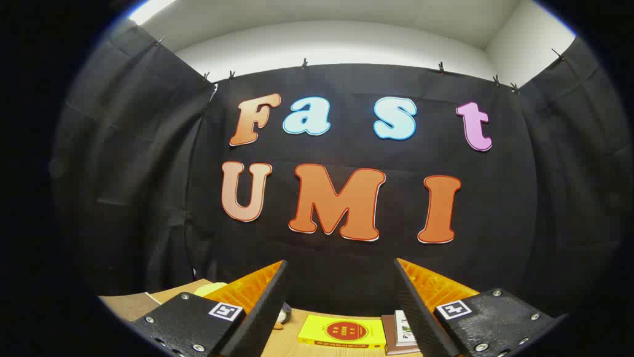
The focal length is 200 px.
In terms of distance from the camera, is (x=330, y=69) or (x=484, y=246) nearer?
(x=484, y=246)

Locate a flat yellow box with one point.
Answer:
(343, 332)

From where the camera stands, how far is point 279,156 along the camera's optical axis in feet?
2.979

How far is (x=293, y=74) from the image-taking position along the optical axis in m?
1.017

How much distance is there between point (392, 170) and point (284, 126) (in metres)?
0.553

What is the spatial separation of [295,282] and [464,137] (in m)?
1.029

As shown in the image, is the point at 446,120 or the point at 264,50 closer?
the point at 446,120

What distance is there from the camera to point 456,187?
662 mm

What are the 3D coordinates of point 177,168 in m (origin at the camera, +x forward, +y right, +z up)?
(0.975, -0.825, 0.070)

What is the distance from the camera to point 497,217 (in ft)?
1.905

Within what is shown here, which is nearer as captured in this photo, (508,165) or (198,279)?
(508,165)

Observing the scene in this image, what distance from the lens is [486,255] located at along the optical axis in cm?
55.9

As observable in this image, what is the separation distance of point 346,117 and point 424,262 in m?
0.777

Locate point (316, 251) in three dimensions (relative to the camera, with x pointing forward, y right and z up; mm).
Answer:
(766, -10, -334)

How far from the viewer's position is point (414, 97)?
2.596 ft

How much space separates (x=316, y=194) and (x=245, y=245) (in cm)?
45.7

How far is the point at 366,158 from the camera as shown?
2.592 ft

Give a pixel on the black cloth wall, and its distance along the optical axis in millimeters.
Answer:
(365,257), 705 millimeters

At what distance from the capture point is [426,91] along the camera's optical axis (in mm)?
783
